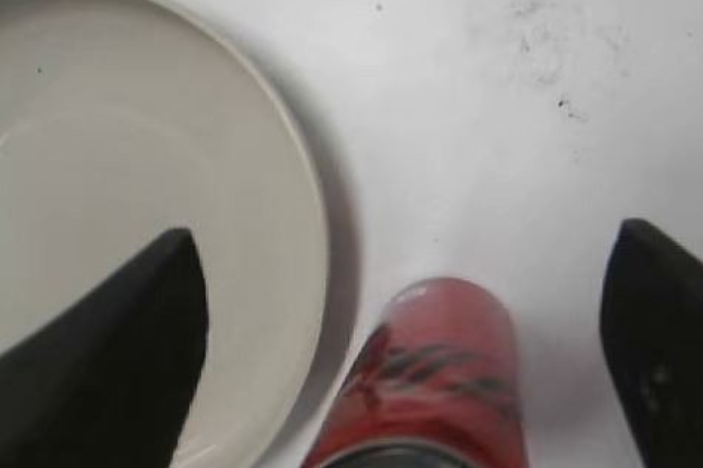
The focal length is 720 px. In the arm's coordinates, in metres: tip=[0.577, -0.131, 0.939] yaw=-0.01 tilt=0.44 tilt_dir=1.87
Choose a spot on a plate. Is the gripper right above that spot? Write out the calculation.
Plate: pixel (107, 123)
Going straight down, the gripper lands at: (459, 198)
Error right in the image ≈ -0.131 m
Error up in the image ≈ 0.029 m
Image right, in the arm's axes = (cos(yaw), sin(yaw)) = (cos(-0.01), sin(-0.01)) = (1.000, -0.010)
Image up, in the arm's axes = (-sin(yaw), cos(yaw)) = (0.010, 1.000)
Move = error right × image right + error up × image up = -0.131 × (1.000, -0.010) + 0.029 × (0.010, 1.000) = (-0.131, 0.030) m
Goal = tip + move = (0.577, -0.131) + (-0.131, 0.030) = (0.446, -0.101) m
Distance to move = √((-0.131)² + 0.030²) = 0.134 m
Lined up (within 0.02 m)? 0.134 ≥ 0.02, so no
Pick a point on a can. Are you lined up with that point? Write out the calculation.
Can: pixel (422, 430)
Going straight down, the gripper lands at: (459, 198)
Error right in the image ≈ -0.002 m
Error up in the image ≈ -0.037 m
Image right, in the arm's axes = (cos(yaw), sin(yaw)) = (cos(-0.01), sin(-0.01)) = (1.000, -0.010)
Image up, in the arm's axes = (-sin(yaw), cos(yaw)) = (0.010, 1.000)
Move = error right × image right + error up × image up = -0.002 × (1.000, -0.010) + (-0.037) × (0.010, 1.000) = (-0.002, -0.037) m
Goal = tip + move = (0.577, -0.131) + (-0.002, -0.037) = (0.575, -0.168) m
Distance to move = √((-0.002)² + (-0.037)²) = 0.037 m
Lined up (within 0.02 m)? 0.037 ≥ 0.02, so no
